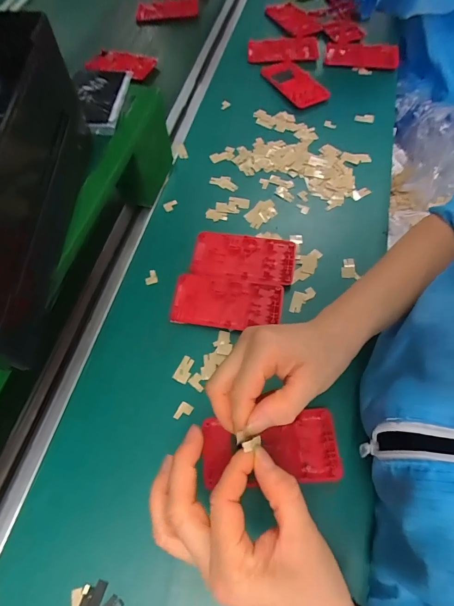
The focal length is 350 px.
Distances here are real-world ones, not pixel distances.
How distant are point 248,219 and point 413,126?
0.567m

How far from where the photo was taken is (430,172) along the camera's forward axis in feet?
2.427

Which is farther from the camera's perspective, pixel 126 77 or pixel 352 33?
pixel 352 33

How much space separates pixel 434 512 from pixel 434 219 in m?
0.254

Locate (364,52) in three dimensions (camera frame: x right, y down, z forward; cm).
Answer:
(24.0, -43.9, 60.7)

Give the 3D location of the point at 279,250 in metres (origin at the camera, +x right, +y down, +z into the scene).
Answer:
(0.065, -0.064, 0.425)

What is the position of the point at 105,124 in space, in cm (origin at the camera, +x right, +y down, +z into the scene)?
(-13.3, -19.5, 38.0)

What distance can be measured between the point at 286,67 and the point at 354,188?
1.024ft

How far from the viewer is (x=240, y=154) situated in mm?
507

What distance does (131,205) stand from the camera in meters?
0.457

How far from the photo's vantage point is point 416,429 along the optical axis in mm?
213

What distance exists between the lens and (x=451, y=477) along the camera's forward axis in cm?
19.9

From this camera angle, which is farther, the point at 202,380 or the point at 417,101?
the point at 417,101

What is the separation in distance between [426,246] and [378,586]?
0.940 feet

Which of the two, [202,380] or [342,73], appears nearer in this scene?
[202,380]

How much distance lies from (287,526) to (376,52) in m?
0.719

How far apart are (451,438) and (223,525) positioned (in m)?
0.134

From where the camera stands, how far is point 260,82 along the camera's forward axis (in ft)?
1.963

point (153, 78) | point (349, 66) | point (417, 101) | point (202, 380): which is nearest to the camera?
point (202, 380)

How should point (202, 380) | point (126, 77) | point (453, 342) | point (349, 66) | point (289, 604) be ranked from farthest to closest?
1. point (349, 66)
2. point (126, 77)
3. point (202, 380)
4. point (453, 342)
5. point (289, 604)

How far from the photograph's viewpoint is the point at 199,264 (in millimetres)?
420

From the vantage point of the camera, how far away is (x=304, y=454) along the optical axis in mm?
321

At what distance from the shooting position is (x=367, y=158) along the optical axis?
0.496 meters
